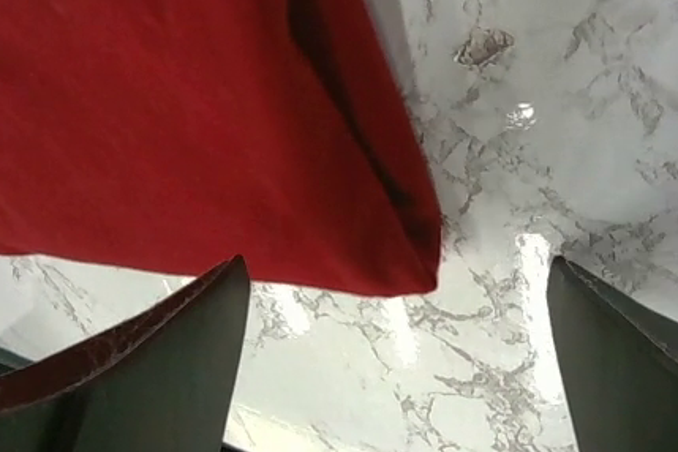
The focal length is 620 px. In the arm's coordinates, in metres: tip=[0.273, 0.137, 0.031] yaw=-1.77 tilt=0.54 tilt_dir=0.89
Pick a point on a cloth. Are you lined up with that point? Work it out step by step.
Cloth: at (149, 86)
Spot straight below the gripper: (426, 237)
Error right in the picture ≈ -0.079 m
Error up in the picture ≈ 0.031 m
Picture right, in the arm's axes = (cos(yaw), sin(yaw)) = (cos(-1.77), sin(-1.77)) = (-0.198, -0.980)
Picture up, in the arm's axes = (-sin(yaw), cos(yaw)) = (0.980, -0.198)
Move = error right · picture right + error up · picture up = -0.079 · (-0.198, -0.980) + 0.031 · (0.980, -0.198) = (0.046, 0.071) m
Target = tip + move = (0.273, 0.137) + (0.046, 0.071) = (0.319, 0.208) m
Length of the move = √(0.046² + 0.071²) = 0.085 m
Lined up (within 0.02 m)? 0.085 ≥ 0.02, so no
